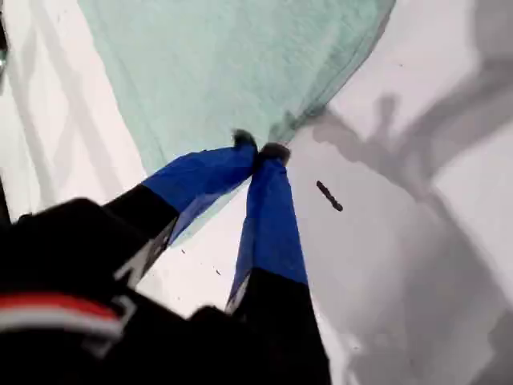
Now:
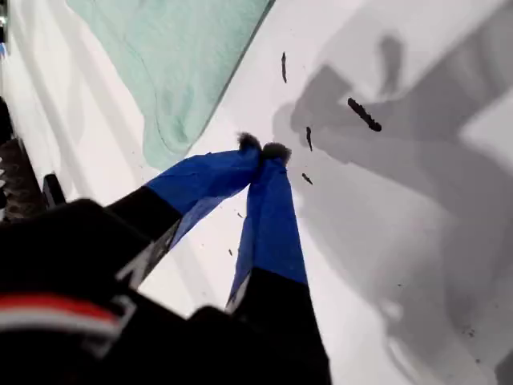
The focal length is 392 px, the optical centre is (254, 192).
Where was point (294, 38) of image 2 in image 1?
[300, 142]
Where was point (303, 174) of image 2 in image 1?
hidden
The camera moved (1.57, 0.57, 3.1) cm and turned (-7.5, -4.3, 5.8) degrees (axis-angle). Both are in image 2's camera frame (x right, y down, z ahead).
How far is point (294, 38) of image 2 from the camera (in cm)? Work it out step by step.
In image 1: (300, 142)
Lens distortion: small
With the camera's turn undone = (300, 142) rotated by (7.5, 4.3, -5.8) degrees = (324, 82)
Shift in y = 82 - 38 = 44 px
Pixels from centre = 82 - 192 = -110 px
Depth = (focal length * move down - pixels from centre * move ahead) / shift = (392 * 0.57 - (-110) * 3.1) / 44 = (223.44 - (-341)) / 44 = 564.44 / 44 = 12.8 cm
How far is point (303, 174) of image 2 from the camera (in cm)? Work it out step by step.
In image 1: hidden, so can't triangulate
Depth ≈ 14.9 cm
